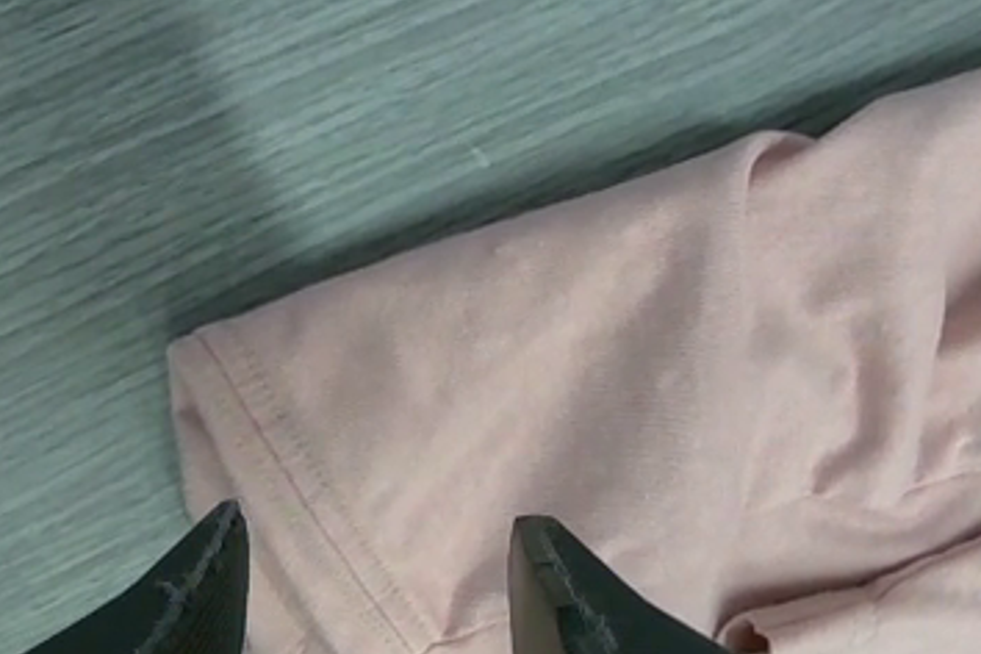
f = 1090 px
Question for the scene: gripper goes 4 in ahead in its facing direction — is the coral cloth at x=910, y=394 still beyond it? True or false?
false
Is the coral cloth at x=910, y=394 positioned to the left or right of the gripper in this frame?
right
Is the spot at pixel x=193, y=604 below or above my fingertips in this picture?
below
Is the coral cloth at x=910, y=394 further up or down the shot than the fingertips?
up
